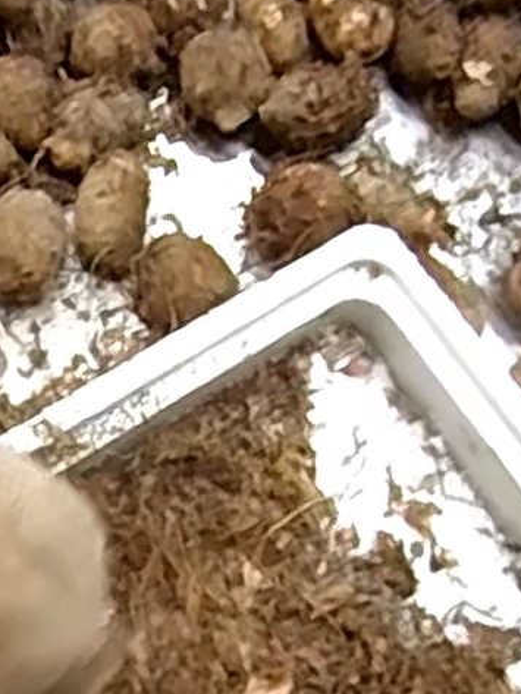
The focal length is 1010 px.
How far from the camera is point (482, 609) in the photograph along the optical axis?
0.467 m

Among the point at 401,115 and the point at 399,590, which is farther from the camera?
the point at 401,115

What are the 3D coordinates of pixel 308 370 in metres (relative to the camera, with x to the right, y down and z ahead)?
(0.022, 0.011, 0.485)

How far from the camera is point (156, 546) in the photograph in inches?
16.56

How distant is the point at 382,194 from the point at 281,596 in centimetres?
20.3

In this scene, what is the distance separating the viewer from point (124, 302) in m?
0.505

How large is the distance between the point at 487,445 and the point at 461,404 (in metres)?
0.021

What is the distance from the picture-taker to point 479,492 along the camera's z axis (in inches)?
19.18

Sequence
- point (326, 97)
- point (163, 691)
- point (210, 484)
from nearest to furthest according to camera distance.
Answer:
point (163, 691) → point (210, 484) → point (326, 97)

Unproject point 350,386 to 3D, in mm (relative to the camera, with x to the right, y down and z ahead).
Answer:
(42, 19, 489)

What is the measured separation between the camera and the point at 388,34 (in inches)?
21.43

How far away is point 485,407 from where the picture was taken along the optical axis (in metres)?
0.463

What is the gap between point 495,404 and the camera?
460 mm

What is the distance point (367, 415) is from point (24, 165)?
0.211m

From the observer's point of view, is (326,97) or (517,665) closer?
(517,665)

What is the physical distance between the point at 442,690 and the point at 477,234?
0.768 ft

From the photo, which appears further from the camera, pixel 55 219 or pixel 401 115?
pixel 401 115

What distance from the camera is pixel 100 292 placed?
19.88 inches

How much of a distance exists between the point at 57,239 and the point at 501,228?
234mm

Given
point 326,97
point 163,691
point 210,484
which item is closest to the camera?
point 163,691

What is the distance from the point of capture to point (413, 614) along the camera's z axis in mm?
459

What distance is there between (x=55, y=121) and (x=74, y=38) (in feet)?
0.155

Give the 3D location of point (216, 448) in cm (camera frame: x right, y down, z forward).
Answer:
(-2.0, 4.5, 45.2)
